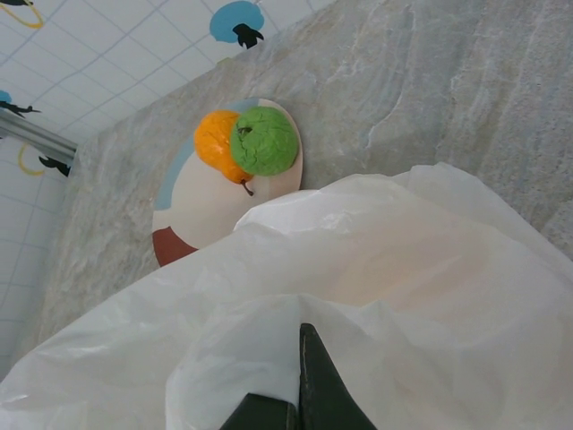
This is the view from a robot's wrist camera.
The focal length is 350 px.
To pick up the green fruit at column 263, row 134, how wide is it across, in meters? ~0.068 m
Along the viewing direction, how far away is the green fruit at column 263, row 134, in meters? ~0.337 m
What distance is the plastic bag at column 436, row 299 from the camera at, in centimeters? ~21.6 cm
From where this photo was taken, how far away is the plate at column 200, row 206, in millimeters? ~453 mm
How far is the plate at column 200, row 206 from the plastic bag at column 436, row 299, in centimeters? ~32.1 cm
